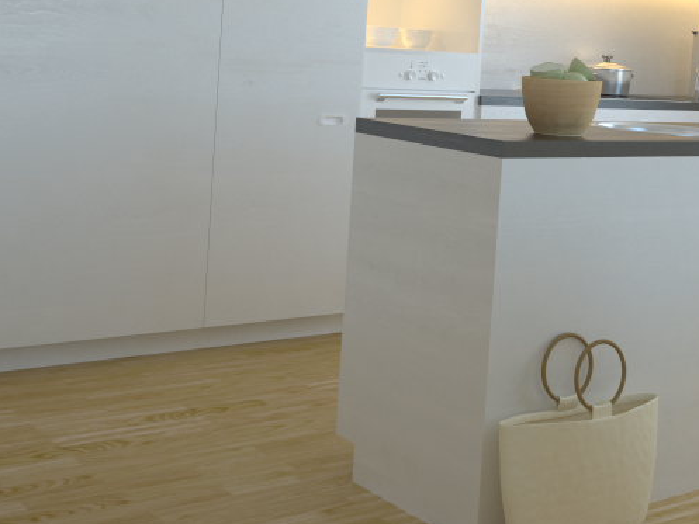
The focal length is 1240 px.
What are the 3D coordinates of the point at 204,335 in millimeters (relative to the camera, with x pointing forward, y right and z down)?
(4653, -515, 255)

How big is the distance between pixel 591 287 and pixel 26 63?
2.00 m

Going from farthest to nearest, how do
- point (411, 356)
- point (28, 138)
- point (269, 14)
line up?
point (269, 14), point (28, 138), point (411, 356)

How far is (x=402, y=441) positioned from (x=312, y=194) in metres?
1.68

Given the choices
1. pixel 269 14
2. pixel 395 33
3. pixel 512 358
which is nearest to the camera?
pixel 512 358

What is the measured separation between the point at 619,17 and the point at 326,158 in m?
2.29

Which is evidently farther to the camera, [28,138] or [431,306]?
[28,138]

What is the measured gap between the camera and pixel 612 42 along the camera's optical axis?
6.22 m

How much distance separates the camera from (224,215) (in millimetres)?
4499

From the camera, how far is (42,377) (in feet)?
13.9

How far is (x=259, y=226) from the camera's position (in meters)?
4.59

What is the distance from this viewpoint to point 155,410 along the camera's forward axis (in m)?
3.92

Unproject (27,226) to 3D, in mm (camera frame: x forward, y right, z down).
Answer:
(4117, -1016, -120)

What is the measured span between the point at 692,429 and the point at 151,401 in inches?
65.3

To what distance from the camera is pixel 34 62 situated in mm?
4019

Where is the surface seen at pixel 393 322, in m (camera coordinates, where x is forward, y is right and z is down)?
(3.19, 0.11, 0.15)

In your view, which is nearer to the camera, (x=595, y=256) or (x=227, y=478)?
(x=595, y=256)

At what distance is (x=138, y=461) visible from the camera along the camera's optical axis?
348cm

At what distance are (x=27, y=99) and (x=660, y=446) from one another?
7.26 feet

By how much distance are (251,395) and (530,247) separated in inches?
58.2

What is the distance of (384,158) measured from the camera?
3.19m

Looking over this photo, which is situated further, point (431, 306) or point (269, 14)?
point (269, 14)

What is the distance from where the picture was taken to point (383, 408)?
10.7 feet
